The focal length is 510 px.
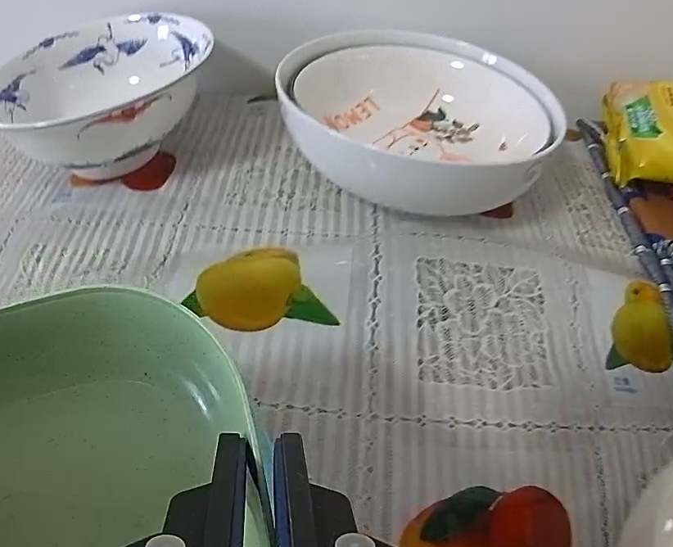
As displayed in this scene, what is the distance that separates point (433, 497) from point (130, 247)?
0.22m

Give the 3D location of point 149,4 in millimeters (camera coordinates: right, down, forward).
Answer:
(-152, -240, 375)

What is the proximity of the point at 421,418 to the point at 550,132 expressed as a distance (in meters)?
0.20

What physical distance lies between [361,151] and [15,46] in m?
0.38

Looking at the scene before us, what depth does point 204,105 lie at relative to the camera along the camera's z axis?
41.6 centimetres

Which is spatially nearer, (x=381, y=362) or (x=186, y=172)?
(x=381, y=362)

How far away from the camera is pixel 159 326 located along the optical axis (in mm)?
139

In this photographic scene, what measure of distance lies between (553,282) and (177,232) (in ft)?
0.77

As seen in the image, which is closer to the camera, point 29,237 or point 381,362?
point 381,362

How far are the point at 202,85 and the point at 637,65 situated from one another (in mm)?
415

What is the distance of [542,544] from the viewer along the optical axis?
19.1cm

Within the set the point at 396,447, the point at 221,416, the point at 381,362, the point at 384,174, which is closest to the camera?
the point at 221,416

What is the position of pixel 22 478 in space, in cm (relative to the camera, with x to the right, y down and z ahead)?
(-9.6, 6.3, 12.5)

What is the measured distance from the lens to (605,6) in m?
0.36

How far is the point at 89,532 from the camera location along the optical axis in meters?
0.12

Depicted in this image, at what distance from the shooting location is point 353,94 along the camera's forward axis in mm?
379

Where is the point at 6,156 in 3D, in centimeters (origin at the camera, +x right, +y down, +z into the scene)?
(-27.9, -10.9, 36.2)

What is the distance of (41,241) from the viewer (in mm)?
294

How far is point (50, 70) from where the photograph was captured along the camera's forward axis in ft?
1.15

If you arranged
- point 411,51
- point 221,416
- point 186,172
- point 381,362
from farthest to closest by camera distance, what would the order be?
point 411,51 → point 186,172 → point 381,362 → point 221,416

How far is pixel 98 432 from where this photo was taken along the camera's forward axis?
13.5 centimetres

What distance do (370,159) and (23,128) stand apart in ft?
0.67

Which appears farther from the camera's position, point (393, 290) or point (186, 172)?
point (186, 172)
